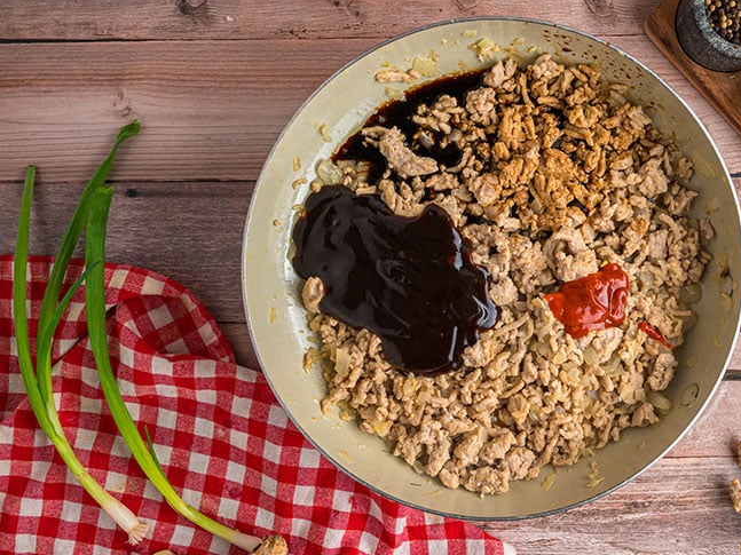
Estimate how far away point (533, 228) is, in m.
0.72
